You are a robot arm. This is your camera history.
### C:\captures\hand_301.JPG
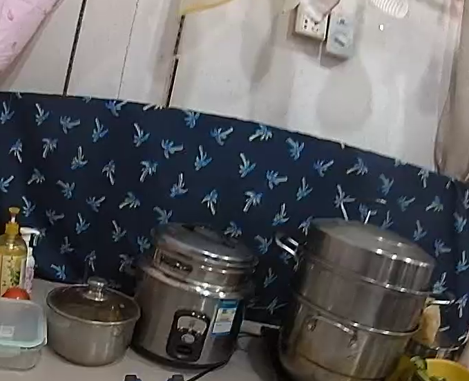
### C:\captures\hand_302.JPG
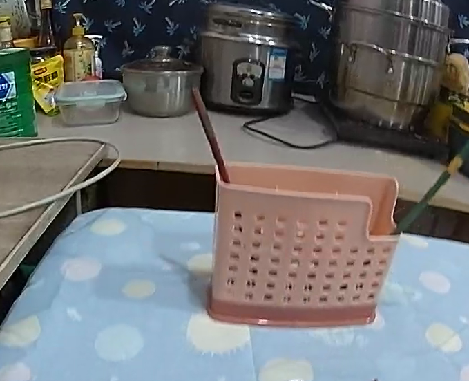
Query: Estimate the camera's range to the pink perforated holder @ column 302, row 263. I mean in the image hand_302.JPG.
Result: About 39.1 cm
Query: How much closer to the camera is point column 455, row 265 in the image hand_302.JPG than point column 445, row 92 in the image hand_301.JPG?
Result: 65.0 cm
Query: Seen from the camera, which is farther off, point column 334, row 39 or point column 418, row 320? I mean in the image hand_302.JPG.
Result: Point column 334, row 39
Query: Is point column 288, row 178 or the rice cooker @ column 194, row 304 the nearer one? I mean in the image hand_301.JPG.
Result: The rice cooker @ column 194, row 304
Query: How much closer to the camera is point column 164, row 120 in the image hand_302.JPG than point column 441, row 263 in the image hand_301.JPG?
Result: 14.5 cm
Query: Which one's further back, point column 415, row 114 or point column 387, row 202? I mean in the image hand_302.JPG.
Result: Point column 415, row 114
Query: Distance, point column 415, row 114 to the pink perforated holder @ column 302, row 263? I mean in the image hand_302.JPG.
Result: About 67.1 cm
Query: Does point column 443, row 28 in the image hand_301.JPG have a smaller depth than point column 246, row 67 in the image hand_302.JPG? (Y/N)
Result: N
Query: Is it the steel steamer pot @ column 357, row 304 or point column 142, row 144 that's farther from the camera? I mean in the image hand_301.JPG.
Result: Point column 142, row 144
